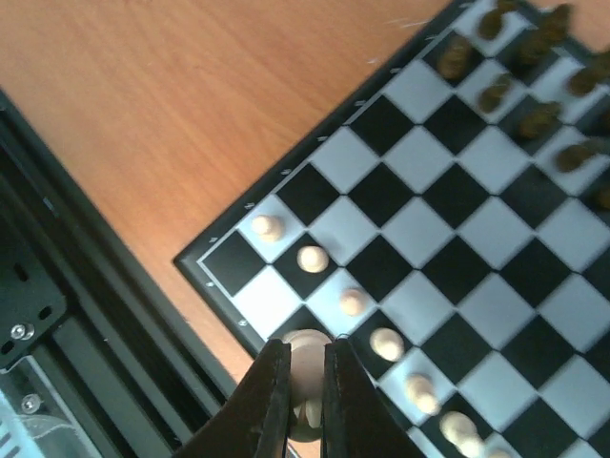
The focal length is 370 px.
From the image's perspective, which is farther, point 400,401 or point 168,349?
point 168,349

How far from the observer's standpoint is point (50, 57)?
0.942 feet

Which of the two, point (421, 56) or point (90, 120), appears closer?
point (421, 56)

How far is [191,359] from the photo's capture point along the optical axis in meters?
0.27

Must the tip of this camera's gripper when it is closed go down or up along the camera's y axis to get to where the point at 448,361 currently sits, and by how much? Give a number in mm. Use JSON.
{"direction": "down", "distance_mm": 43}

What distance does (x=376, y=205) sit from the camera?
9.06 inches

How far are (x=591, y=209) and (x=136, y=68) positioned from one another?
32.0cm

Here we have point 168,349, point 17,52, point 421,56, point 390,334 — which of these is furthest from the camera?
point 17,52

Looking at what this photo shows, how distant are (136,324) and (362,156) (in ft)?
0.66

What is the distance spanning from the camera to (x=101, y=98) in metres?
0.28

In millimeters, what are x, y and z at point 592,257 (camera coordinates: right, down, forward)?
(166, 17, 214)

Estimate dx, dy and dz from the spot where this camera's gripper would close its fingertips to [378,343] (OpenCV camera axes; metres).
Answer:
(0.040, 0.030, 0.114)

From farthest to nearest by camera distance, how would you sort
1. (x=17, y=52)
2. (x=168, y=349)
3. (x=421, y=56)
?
(x=17, y=52), (x=168, y=349), (x=421, y=56)

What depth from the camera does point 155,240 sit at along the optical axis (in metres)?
0.26

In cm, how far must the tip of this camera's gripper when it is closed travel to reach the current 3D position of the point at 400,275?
13.9

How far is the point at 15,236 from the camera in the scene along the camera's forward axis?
0.26 m

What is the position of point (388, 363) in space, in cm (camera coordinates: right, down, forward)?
(4.8, 7.8, 21.7)

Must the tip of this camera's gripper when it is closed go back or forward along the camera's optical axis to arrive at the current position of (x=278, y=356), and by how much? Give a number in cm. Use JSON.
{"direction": "back", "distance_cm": 1.9}

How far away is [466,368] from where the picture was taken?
212mm

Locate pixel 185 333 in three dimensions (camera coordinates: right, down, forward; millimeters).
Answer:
(-88, 77, 272)

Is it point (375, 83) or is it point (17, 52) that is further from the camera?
point (17, 52)

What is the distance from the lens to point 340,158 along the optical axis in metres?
0.24

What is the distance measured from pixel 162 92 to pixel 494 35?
22.9 centimetres

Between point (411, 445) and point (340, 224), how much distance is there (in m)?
0.18

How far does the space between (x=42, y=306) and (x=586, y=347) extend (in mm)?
341

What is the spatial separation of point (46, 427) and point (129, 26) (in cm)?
29.5

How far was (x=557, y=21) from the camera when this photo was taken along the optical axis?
0.706 ft
